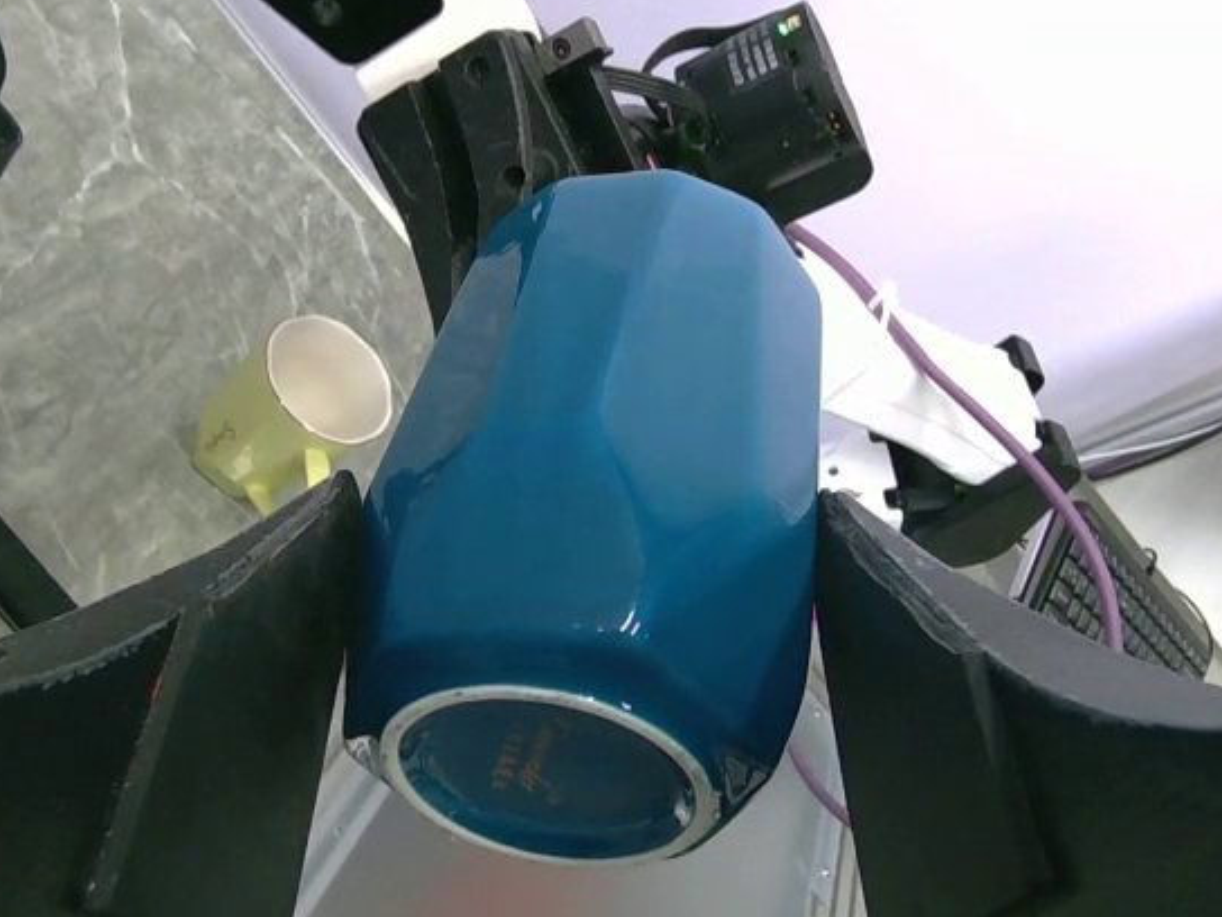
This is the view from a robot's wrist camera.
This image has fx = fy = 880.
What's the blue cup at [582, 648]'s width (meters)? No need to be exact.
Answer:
0.07 meters.
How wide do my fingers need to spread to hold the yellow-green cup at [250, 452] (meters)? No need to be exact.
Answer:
0.08 meters.
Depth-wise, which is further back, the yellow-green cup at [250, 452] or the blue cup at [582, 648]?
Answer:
The yellow-green cup.
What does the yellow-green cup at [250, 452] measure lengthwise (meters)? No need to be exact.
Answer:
0.12 meters.
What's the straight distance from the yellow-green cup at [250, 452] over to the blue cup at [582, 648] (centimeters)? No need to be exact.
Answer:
45 centimeters.
